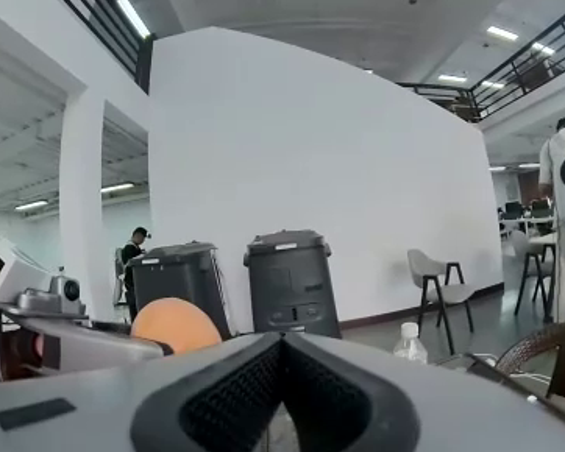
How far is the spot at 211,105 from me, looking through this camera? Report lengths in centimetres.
217.2 centimetres
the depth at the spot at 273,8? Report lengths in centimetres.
391.8 centimetres
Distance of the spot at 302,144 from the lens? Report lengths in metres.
2.187 metres
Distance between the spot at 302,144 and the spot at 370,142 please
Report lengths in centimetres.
70.8 centimetres
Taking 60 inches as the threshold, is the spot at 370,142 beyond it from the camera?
Yes
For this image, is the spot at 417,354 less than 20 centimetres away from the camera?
No
